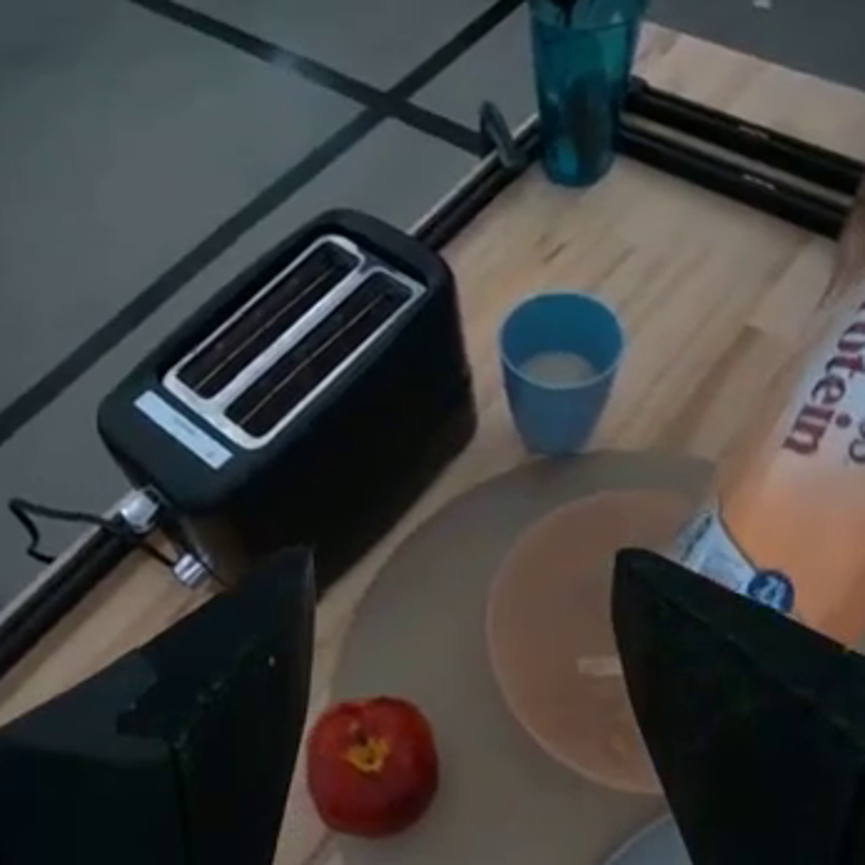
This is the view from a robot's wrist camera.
Query: Along the gripper's pointing direction, how far is the fingertip plane from the apple? Answer in cm. A rough figure will do.
Result: 24 cm
Query: to point at the apple how must the gripper move in left right and up down
Answer in cm. A rough figure will do.
Result: left: 3 cm, down: 23 cm
